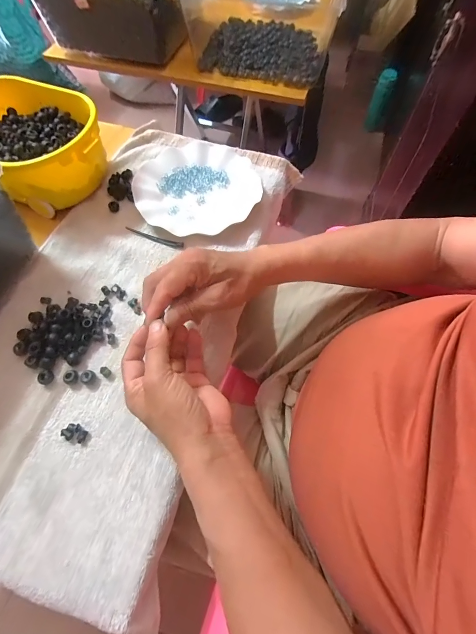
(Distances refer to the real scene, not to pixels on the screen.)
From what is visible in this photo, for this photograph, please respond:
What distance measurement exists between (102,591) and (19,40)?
162.1cm

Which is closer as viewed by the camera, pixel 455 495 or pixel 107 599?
pixel 455 495

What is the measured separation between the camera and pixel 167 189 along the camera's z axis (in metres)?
0.486

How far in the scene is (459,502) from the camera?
0.216 metres

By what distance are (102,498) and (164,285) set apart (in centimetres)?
21.1

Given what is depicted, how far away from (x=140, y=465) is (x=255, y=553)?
0.138 metres

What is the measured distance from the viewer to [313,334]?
45.8 centimetres

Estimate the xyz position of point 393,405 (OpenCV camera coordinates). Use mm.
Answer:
(121, 66, 270)

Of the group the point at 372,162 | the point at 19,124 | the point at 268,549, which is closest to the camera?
the point at 268,549

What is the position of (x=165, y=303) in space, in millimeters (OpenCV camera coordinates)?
(-73, -17, 325)

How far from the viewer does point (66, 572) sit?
30.7cm

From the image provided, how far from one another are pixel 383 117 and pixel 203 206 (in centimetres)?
122.1

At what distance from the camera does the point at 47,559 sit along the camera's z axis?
30.9 cm

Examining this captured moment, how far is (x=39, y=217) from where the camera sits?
481mm

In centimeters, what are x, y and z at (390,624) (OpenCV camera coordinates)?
(10.4, 20.8, 25.3)

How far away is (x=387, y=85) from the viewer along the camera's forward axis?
116.0 cm

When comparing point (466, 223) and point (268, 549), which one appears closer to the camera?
point (268, 549)

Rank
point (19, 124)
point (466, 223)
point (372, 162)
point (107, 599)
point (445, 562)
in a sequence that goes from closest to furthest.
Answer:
point (445, 562) → point (107, 599) → point (466, 223) → point (19, 124) → point (372, 162)

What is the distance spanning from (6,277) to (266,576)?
410 mm

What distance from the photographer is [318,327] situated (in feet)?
1.499

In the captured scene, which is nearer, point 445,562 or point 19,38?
point 445,562

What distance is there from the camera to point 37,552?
0.311 metres

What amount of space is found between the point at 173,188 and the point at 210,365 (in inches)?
10.89
